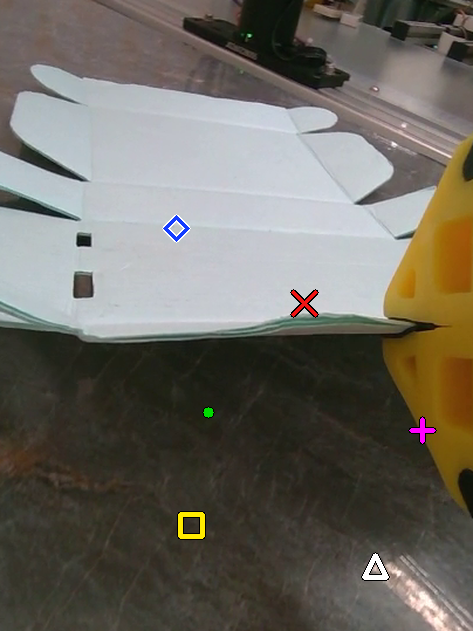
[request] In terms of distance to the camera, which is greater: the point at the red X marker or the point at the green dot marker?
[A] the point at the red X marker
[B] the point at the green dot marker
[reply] [A] the point at the red X marker
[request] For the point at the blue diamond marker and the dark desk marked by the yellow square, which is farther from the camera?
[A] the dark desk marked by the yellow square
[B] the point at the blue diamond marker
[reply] [B] the point at the blue diamond marker
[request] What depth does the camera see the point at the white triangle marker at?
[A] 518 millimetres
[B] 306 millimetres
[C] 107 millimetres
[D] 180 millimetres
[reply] [C] 107 millimetres
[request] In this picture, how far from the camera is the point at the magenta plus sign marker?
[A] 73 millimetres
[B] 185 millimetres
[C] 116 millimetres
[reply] [A] 73 millimetres
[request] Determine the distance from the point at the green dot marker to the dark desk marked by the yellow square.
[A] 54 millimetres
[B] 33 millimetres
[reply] [B] 33 millimetres
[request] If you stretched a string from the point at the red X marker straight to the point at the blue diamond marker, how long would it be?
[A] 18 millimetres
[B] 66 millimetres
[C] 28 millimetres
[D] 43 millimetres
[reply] [B] 66 millimetres
